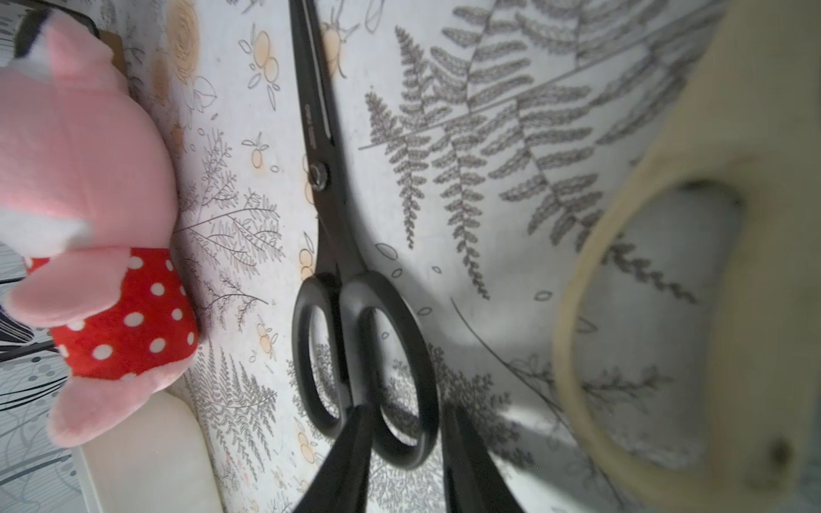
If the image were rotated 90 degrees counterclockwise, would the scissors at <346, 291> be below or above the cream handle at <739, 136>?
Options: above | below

below

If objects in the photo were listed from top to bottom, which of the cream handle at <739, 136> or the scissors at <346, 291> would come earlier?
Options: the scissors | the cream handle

the cream handle

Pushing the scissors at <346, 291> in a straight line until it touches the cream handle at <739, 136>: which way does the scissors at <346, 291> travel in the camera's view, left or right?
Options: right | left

right

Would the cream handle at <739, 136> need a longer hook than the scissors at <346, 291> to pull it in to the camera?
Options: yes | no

no

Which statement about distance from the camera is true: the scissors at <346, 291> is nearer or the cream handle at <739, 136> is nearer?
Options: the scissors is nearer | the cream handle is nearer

the cream handle is nearer

